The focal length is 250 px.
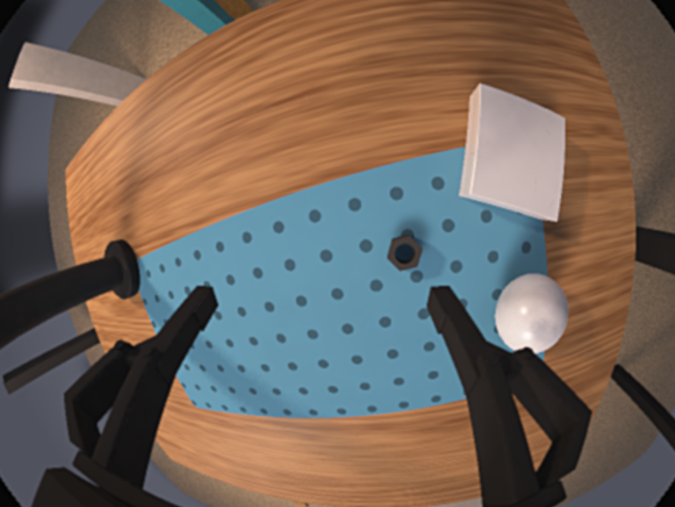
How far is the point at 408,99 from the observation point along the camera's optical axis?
0.594 ft

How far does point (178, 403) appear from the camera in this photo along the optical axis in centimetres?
32.5

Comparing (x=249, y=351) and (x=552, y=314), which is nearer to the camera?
(x=552, y=314)

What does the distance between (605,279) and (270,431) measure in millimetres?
468

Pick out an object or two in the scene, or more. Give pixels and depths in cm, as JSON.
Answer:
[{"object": "ball", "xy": [531, 313], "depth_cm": 13.7}, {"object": "box", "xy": [514, 154], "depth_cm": 14.6}, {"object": "nut", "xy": [404, 264], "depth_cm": 19.5}]

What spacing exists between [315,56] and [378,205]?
15.8 cm

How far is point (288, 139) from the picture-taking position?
20.8 centimetres

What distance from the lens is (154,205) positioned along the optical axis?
254 mm

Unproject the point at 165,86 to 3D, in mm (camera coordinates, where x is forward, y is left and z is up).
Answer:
(222, 226, 219)

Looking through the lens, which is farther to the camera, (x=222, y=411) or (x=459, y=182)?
(x=222, y=411)

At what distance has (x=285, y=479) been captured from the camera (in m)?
0.31

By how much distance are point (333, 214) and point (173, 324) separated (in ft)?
0.52

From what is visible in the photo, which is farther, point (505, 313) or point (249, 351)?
point (249, 351)

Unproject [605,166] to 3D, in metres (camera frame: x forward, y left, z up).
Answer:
(0.144, -0.282, 0.093)

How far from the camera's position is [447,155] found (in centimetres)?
18.4

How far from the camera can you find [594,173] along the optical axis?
15.0cm

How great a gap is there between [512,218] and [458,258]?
6.3cm

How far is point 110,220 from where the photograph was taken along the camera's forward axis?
28.1 cm
